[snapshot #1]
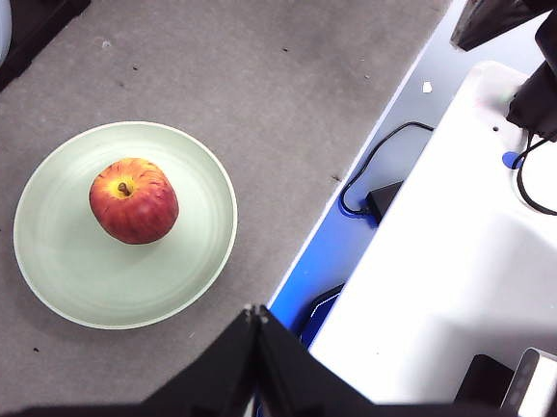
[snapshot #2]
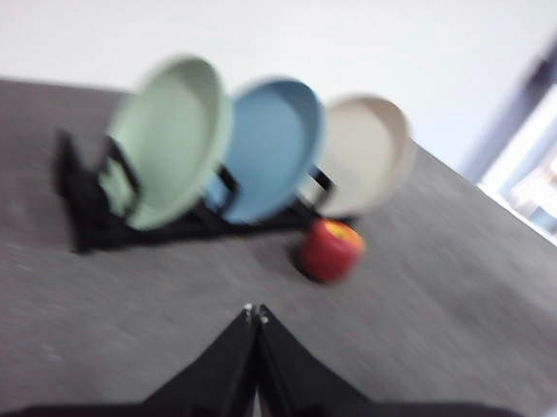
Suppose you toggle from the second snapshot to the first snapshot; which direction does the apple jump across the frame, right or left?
Left.
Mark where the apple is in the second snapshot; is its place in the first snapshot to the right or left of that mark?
Left.
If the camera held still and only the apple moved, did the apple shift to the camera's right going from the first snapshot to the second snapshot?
Yes.
